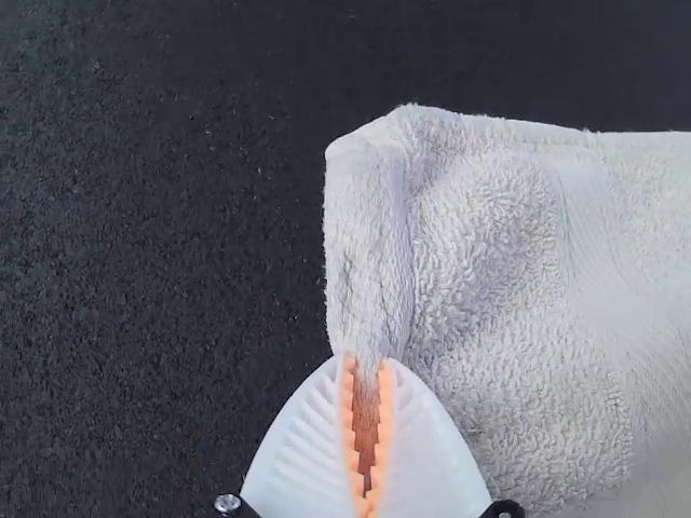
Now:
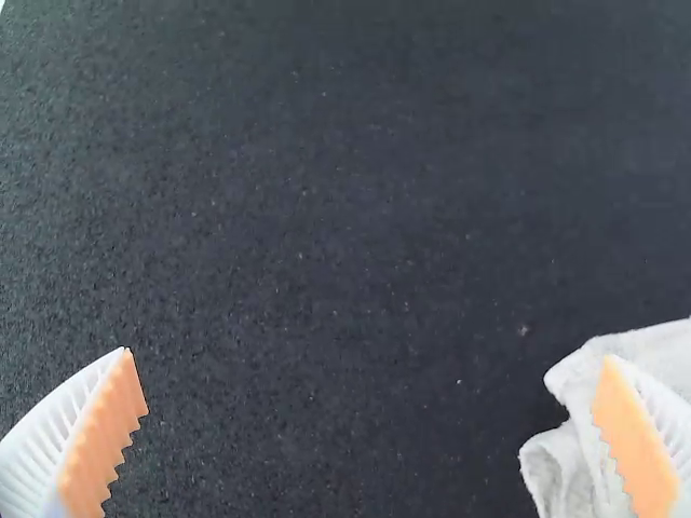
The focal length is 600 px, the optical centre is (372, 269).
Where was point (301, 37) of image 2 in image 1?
[220, 54]
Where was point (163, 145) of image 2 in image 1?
[21, 280]
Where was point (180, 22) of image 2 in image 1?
[43, 45]
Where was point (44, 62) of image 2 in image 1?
out of view
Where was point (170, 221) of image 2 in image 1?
[48, 421]
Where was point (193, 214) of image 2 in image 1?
[78, 409]
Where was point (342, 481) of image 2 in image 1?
out of view
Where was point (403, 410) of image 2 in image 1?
out of view
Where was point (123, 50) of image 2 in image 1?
out of view
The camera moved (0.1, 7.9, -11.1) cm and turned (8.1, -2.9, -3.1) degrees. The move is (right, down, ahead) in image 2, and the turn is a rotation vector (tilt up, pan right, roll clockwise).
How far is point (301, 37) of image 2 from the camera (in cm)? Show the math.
Match in image 1: (220, 54)
Lens distortion: too large to triangulate
Depth ≈ 29.8 cm
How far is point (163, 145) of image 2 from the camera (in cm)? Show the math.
Match in image 1: (21, 280)
Lens distortion: too large to triangulate
Depth ≈ 26.5 cm
